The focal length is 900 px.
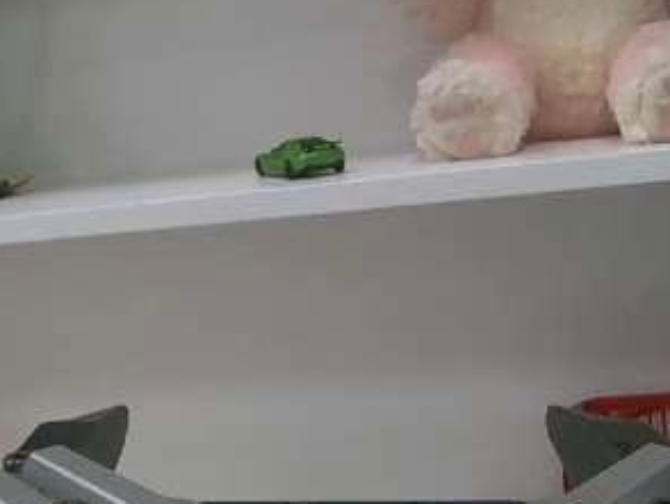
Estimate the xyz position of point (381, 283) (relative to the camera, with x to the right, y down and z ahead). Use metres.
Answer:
(0.040, 0.027, 0.791)

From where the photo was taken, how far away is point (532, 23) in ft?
1.953

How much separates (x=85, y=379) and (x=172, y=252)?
0.161 metres

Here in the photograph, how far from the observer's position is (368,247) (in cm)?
78.5

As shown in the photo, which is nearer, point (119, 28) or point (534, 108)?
point (534, 108)

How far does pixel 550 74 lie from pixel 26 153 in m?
0.490

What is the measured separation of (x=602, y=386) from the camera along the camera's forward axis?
0.777 metres

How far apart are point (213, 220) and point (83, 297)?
339 millimetres

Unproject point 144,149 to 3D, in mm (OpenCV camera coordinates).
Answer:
(-173, -93, 801)

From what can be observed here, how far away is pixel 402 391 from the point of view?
2.655ft

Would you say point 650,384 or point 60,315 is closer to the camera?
point 650,384

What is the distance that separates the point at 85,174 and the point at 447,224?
0.333m

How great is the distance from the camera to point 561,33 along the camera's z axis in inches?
23.03

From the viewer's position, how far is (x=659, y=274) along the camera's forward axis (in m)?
0.750

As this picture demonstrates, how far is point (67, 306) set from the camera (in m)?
0.848

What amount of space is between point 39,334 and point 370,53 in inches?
16.38

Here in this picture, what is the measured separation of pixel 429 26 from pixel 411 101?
11.8 cm

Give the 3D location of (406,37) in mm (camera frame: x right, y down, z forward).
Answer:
(59, -179, 741)

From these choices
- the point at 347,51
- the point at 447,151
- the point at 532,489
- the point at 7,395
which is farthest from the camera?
the point at 7,395

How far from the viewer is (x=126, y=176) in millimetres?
801

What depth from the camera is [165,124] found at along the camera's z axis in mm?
792

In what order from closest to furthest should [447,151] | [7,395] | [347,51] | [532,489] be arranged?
[447,151]
[347,51]
[532,489]
[7,395]
